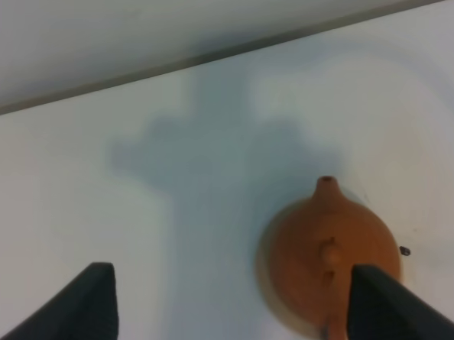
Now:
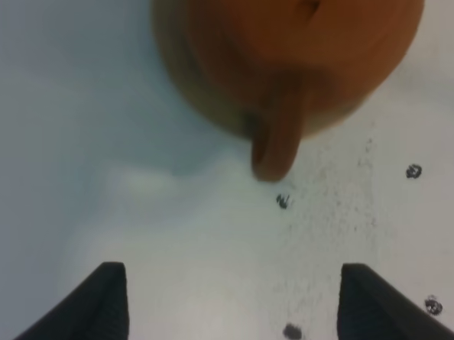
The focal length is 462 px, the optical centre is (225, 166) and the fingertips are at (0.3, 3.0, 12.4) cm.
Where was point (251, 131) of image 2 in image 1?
[325, 338]
